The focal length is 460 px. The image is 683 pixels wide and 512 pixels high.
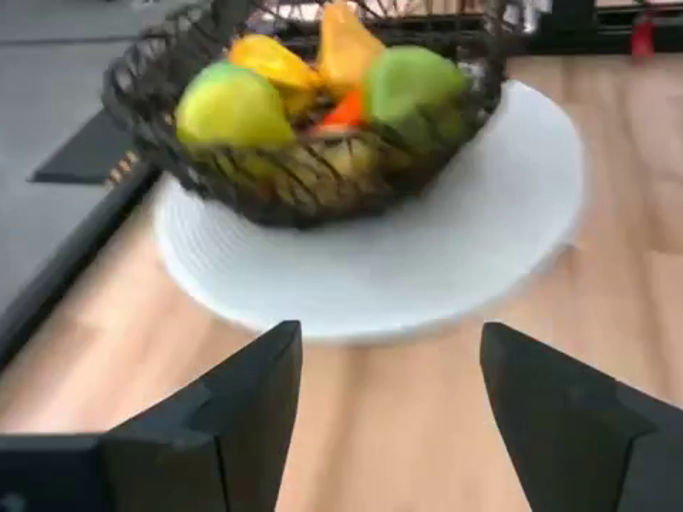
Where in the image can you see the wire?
(305, 121)

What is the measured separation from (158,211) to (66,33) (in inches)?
145.86

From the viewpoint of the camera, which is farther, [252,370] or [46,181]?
[46,181]

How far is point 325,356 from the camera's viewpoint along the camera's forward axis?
0.284 metres

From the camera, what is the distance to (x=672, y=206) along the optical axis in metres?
0.317

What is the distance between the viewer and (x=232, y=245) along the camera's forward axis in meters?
0.357

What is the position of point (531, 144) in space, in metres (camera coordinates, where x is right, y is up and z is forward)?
(0.159, 0.093, 0.381)

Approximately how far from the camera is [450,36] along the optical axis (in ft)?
1.670

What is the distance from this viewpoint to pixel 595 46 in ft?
1.517

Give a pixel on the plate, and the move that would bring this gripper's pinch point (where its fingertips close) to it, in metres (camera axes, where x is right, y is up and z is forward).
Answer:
[490, 214], offset (0.097, 0.051, 0.227)

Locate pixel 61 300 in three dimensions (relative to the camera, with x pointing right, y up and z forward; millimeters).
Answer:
(-212, -34, 350)

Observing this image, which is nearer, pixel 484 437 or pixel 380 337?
pixel 484 437

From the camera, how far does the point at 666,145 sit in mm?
360

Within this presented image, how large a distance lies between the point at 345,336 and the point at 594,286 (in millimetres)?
160

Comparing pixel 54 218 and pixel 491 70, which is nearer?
pixel 491 70

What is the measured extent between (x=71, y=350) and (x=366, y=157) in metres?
0.241

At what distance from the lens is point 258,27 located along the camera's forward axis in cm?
59.7

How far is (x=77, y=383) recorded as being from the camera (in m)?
0.301

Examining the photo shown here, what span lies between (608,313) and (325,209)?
191mm
